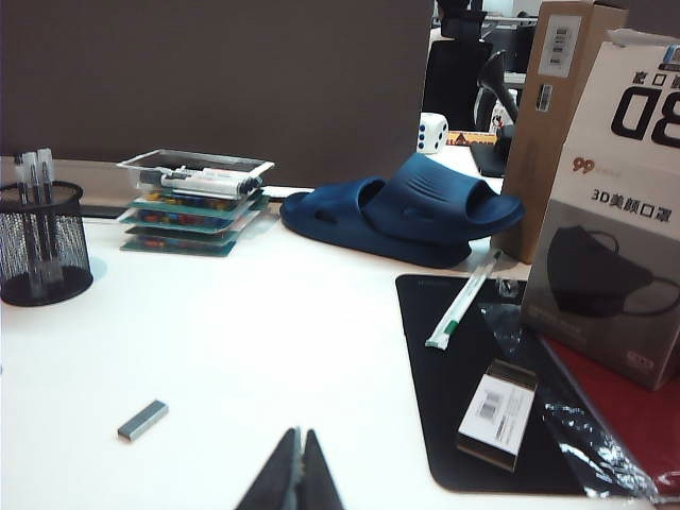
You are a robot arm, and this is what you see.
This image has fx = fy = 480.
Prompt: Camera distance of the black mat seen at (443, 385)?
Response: 15.0 in

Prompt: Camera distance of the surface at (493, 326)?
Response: 18.0 in

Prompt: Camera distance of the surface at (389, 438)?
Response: 13.1 in

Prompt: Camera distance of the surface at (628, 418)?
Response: 13.8 in

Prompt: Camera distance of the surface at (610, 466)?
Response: 12.3 in

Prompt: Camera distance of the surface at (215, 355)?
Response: 16.0 in

